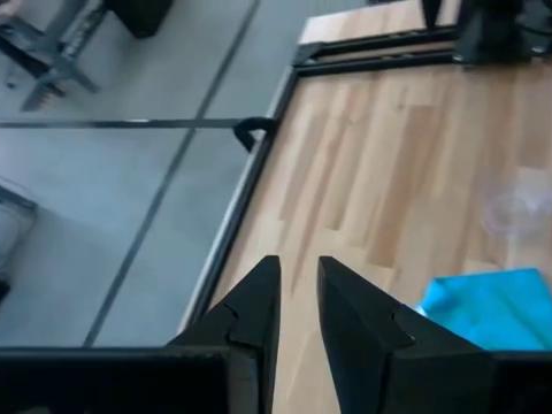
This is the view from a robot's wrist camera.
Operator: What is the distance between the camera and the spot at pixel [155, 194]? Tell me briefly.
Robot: Depth: 2.27 m.
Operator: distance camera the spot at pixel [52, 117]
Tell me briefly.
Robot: Estimated at 3.45 m.
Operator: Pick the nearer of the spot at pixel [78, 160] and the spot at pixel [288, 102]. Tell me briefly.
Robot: Going with the spot at pixel [288, 102].
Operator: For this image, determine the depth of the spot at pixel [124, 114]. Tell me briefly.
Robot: The spot at pixel [124, 114] sits about 2.88 m away.
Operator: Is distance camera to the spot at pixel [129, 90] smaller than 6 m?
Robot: yes
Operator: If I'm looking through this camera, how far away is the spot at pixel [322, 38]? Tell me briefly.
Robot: I'd say 0.81 m.
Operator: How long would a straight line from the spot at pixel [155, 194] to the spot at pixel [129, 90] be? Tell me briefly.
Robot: 1.26 m
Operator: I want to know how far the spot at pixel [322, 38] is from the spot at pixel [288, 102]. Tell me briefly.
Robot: Approximately 0.17 m.
